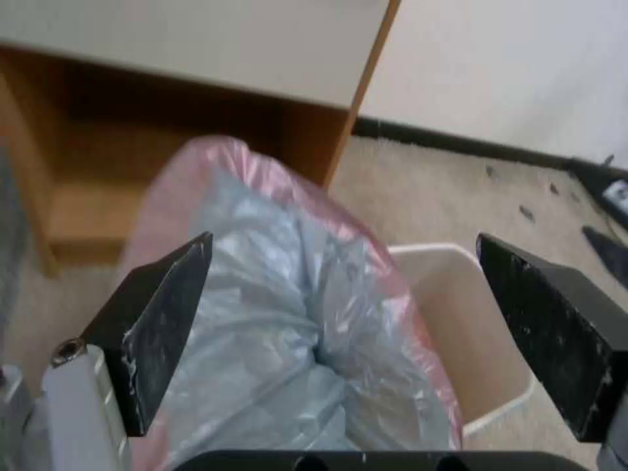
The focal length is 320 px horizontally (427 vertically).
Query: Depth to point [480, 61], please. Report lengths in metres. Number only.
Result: 0.951
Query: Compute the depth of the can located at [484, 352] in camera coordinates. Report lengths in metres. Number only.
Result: 0.362
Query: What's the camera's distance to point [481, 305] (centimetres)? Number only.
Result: 36.8
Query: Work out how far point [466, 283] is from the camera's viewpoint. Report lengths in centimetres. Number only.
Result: 37.9
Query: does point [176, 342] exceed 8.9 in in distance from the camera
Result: no
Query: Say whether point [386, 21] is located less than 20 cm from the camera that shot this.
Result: no
